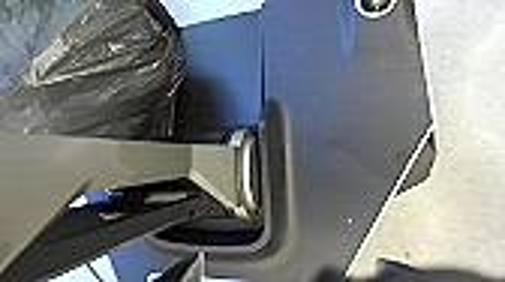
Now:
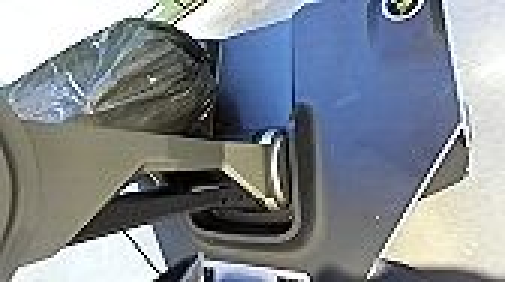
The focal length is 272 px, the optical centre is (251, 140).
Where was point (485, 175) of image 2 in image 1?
[439, 90]
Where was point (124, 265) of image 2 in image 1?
out of view
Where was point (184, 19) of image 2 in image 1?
hidden
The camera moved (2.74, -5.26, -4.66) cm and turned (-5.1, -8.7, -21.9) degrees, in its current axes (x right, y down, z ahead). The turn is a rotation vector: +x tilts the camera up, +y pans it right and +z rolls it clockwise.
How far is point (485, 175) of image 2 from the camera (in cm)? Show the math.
Match in image 1: (439, 90)
Lens distortion: small
Corrected for the turn = (439, 90) rotated by (5.1, 8.7, 21.9) degrees = (520, 150)
Disparity in x = 520 - 485 = 35 px
Pixels from centre = 520 - 251 = 269 px
Depth = (focal length * move right - pixels from centre * move ahead) / disparity = (272 * 2.74 - 269 * (-4.66)) / 35 = (745.28 - (-1253.54)) / 35 = 1998.82 / 35 = 57.1 cm
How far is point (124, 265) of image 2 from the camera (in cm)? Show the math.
Match in image 1: out of view, so can't triangulate
Estimated depth ≈ 101.0 cm
